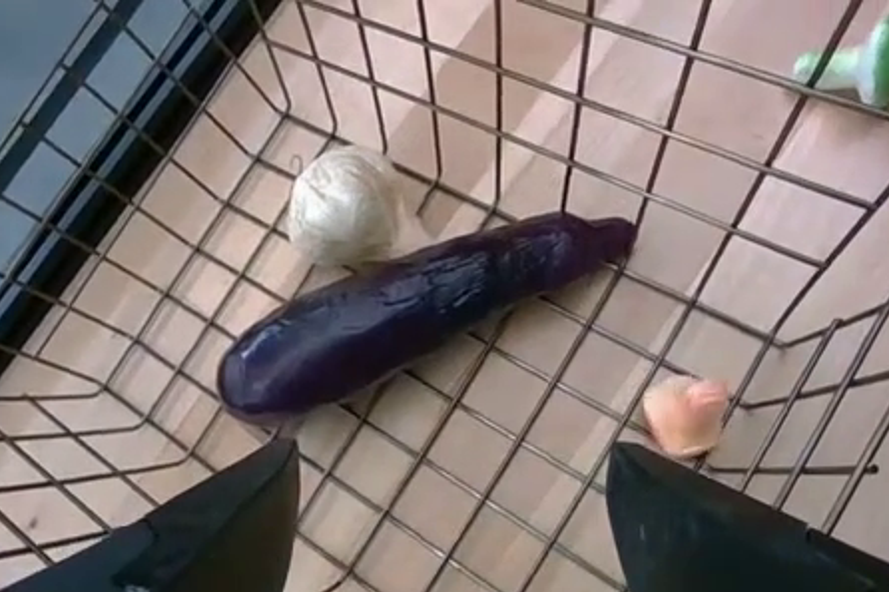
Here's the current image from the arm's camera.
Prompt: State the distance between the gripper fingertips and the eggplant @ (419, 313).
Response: 12.2 cm

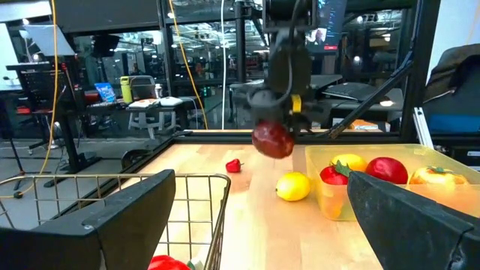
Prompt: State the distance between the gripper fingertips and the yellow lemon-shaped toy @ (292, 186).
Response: 35.1 cm

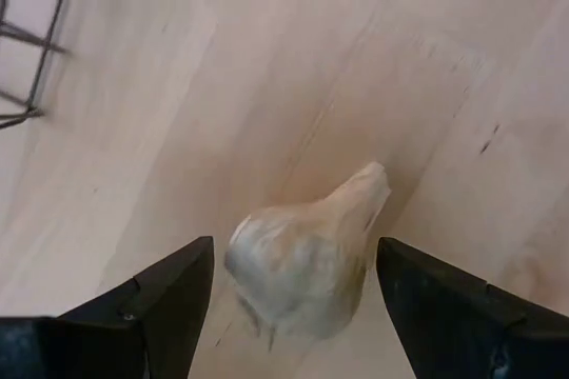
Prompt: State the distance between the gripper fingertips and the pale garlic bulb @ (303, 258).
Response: 1.0 cm

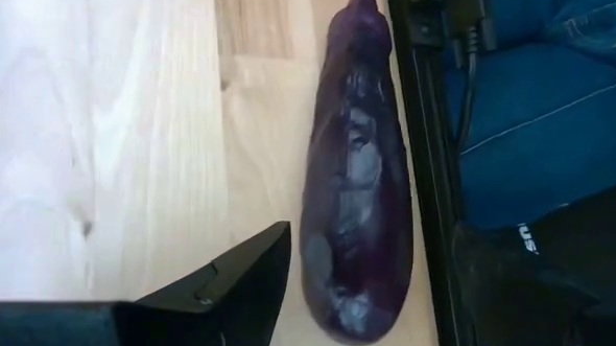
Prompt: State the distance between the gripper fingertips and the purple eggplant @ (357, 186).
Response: 2.5 cm

